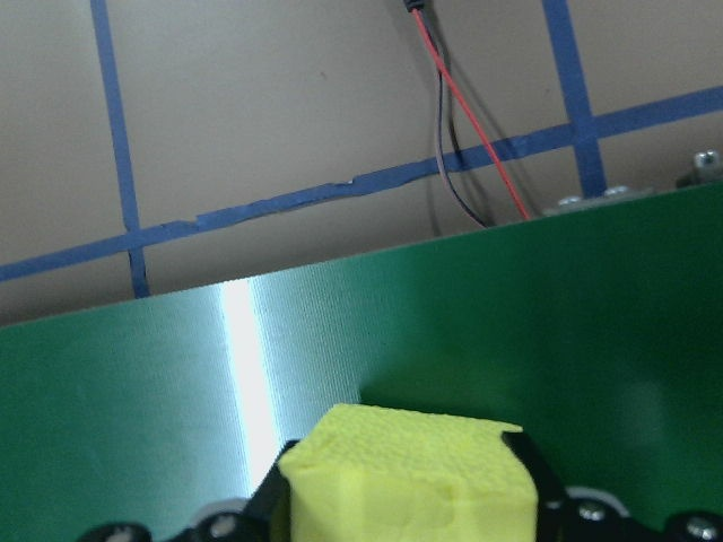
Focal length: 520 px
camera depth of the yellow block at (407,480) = 12.6 cm
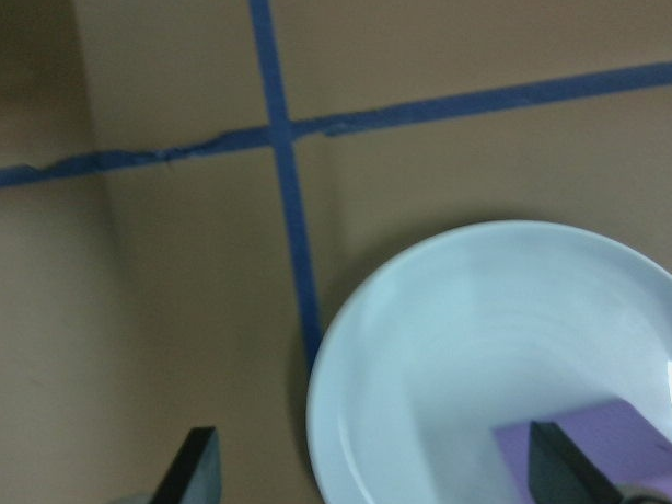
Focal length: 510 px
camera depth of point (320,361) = 24.3 cm
